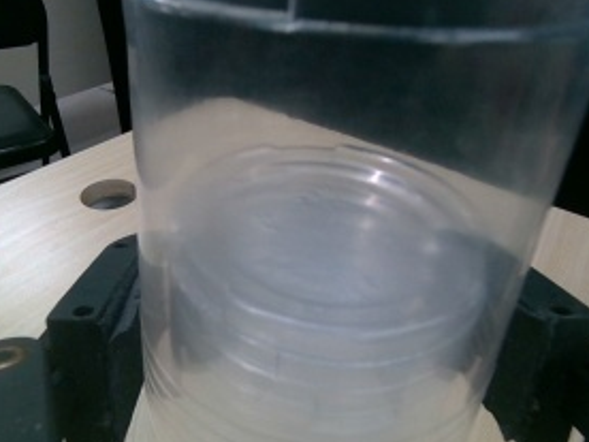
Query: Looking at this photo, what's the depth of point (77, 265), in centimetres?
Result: 31.5
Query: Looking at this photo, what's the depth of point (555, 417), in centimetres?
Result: 7.5
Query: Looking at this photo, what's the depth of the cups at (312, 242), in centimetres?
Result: 5.8
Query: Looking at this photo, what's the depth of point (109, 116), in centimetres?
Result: 165.0
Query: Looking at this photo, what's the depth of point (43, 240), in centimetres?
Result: 33.2
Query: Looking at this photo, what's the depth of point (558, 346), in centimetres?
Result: 7.1
